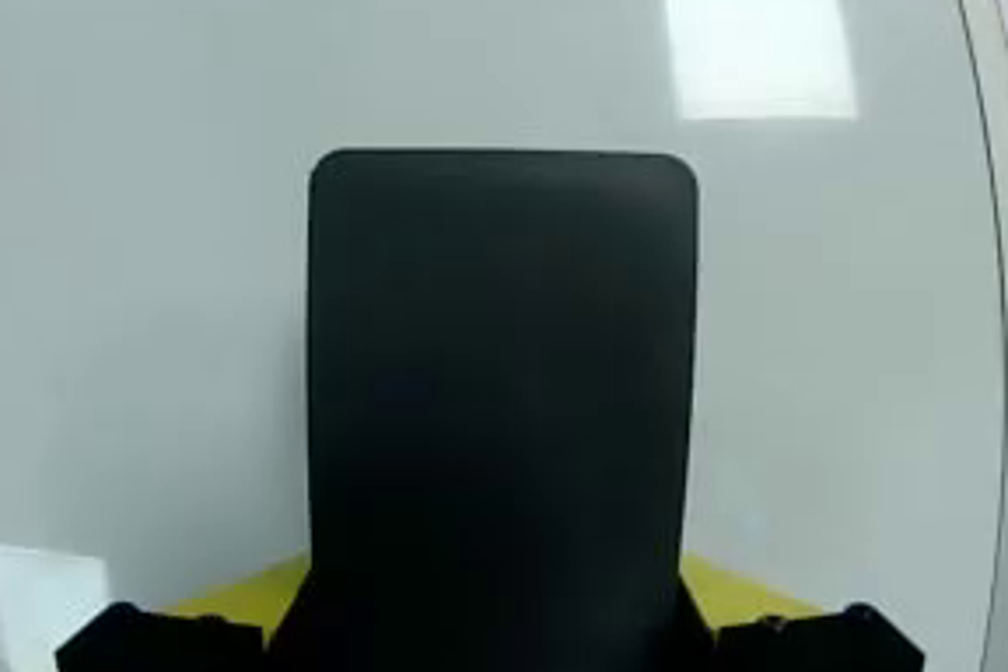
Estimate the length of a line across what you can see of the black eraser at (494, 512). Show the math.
Actual size ≈ 4.8 cm
Opposite edges: (310, 499), (680, 527)
Size in the image = √((680 − 310)² + (527 − 499)²) = 371 px
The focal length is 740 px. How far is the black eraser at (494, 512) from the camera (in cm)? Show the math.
Depth = focal length × actual size ÷ size in the image = 740 × 4.8 ÷ 371 = 9.6 cm
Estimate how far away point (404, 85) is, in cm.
15.8
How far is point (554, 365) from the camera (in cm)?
8.9
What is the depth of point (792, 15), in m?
0.15
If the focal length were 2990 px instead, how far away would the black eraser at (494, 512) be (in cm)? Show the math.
Depth = focal length × actual size ÷ size in the image = 2990 × 4.8 ÷ 371 = 38.7 cm
